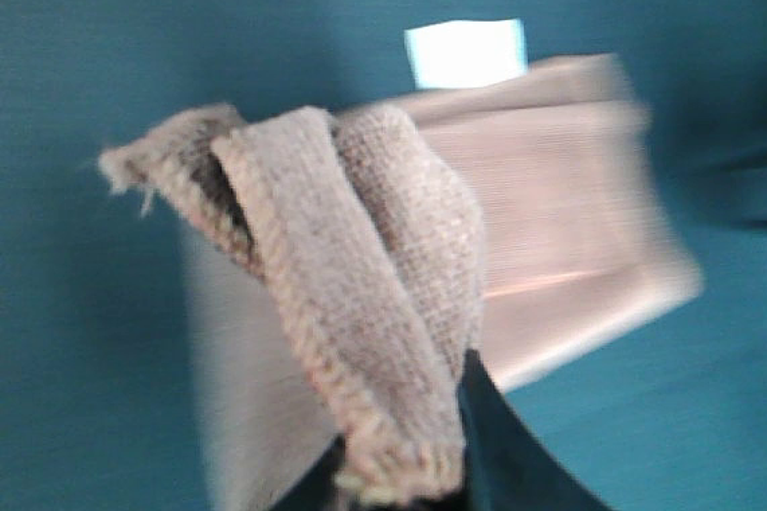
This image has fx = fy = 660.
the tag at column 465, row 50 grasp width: 0.030 m
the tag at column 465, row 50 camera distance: 0.295 m
